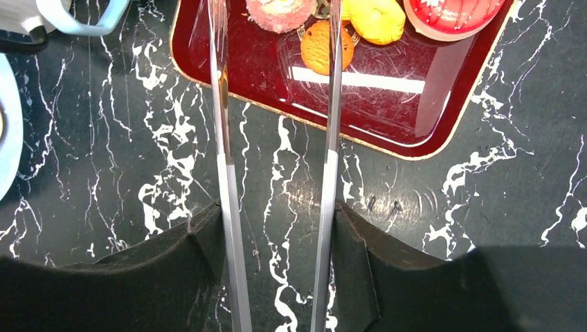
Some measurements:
Along the camera's viewing axis, pixel (510, 157) is two hundred forty-five millimetres out.
In the real scene, pixel (510, 157) and pixel (203, 162) are separated by two hundred sixty-eight millimetres, point to point.
Pixel (261, 288) lies at roughly three hundred two millimetres from the camera.
Between pixel (67, 250) and pixel (203, 162), the nearer to the camera turns out to be pixel (203, 162).
From the camera's viewpoint, the farther of pixel (10, 201) and pixel (383, 181) is pixel (10, 201).
The 3D distance between pixel (381, 37) and pixel (261, 288) comes to two hundred fifty-three millimetres.
